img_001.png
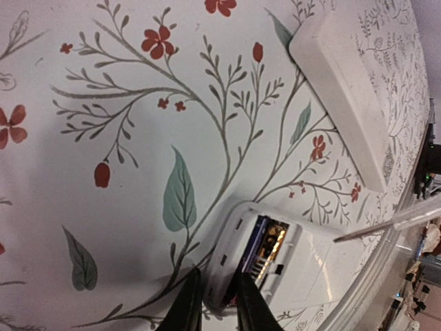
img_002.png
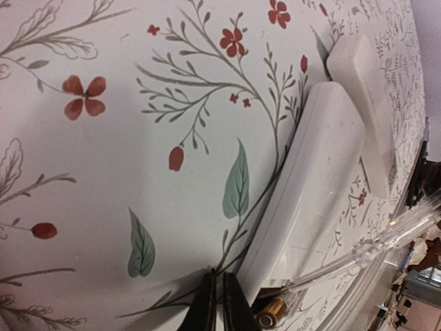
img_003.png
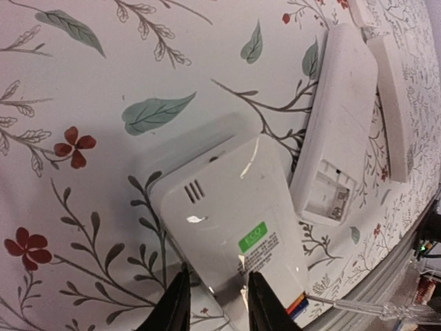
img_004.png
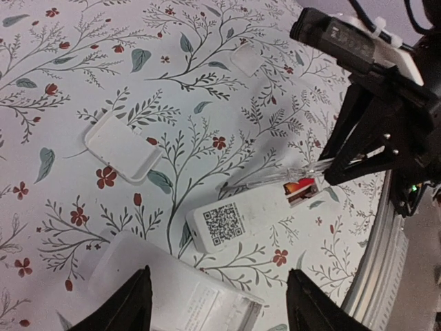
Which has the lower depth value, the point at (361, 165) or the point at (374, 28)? point at (374, 28)
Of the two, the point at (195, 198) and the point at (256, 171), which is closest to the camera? point at (195, 198)
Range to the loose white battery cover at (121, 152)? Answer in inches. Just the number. 6.7
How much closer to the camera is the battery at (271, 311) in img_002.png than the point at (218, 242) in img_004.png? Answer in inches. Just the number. 2.5
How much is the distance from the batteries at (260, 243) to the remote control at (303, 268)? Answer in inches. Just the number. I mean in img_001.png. 1.4
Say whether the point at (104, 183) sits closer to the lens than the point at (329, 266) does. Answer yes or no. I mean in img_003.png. Yes.
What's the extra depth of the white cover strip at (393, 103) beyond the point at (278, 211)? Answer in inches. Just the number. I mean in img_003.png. 2.6
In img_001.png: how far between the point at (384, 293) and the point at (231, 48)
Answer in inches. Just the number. 20.6
